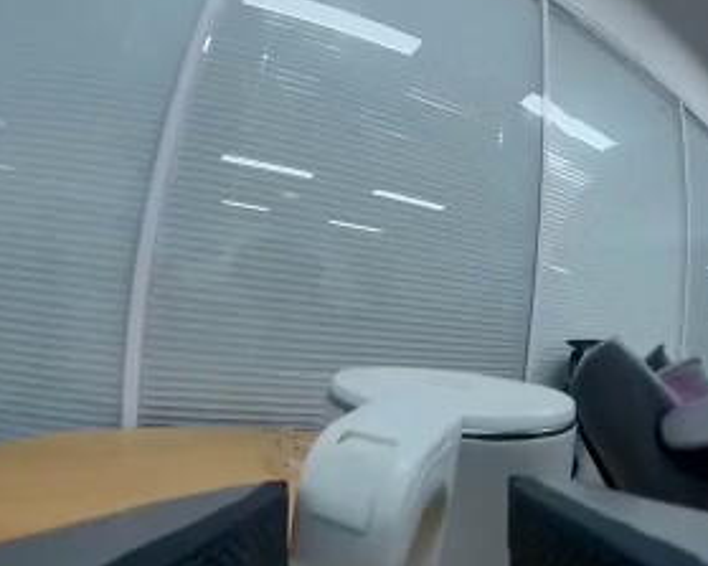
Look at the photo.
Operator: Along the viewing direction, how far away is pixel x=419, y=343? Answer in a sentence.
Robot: I'd say 102.3 centimeters.
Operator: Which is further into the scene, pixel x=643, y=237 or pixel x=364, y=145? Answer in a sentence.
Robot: It would be pixel x=643, y=237.
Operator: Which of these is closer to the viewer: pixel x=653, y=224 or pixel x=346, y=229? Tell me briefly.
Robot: Going with pixel x=346, y=229.
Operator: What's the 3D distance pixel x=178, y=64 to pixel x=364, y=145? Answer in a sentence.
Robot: My estimate is 50.8 centimeters.
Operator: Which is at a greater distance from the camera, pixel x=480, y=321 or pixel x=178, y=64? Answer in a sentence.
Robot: I'd go with pixel x=480, y=321.
